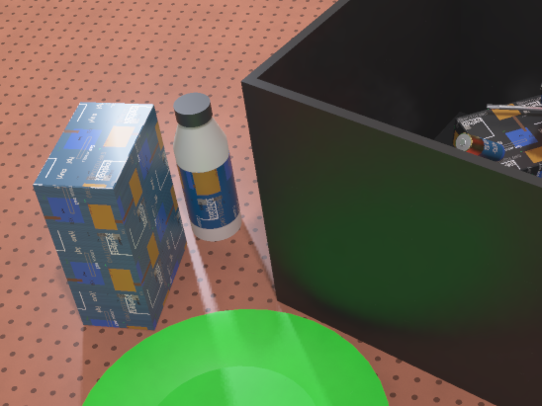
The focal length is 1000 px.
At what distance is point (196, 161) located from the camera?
2.687ft

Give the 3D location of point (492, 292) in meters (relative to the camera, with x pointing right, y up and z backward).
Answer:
(0.144, -0.059, -0.643)

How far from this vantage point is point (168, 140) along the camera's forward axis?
3.267 ft

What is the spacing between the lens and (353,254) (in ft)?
2.34

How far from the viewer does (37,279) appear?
34.28 inches

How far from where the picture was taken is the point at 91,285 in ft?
2.58

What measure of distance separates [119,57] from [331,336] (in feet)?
1.62

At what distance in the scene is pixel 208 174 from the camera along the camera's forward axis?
32.63 inches

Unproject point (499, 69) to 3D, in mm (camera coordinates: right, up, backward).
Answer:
(211, 123, -909)

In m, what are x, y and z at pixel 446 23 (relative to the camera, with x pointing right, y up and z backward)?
(0.157, 0.161, -0.881)

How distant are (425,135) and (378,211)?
11.02 inches

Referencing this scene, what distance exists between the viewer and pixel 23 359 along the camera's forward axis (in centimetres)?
80.4

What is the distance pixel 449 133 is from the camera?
0.95 m

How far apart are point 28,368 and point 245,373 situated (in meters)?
0.18

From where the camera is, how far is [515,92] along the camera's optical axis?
91.4cm
